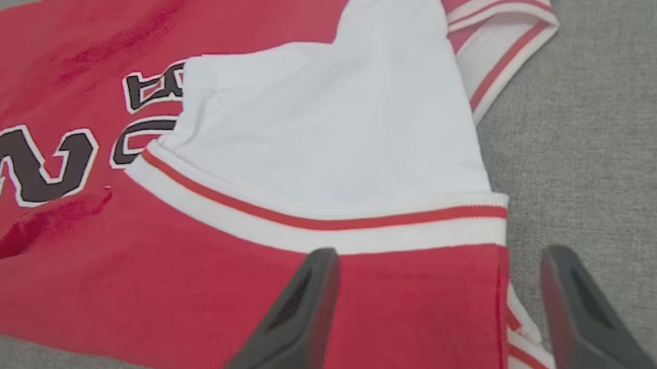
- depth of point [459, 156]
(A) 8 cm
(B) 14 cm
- (B)
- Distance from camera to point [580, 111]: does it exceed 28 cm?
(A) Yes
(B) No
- (B)
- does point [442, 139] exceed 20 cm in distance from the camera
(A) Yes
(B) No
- (B)
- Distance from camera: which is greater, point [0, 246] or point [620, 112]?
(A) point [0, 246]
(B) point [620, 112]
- (A)
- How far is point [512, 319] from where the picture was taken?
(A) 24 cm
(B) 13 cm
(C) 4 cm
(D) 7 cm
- (B)
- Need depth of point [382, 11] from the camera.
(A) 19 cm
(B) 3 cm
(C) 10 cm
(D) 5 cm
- (A)
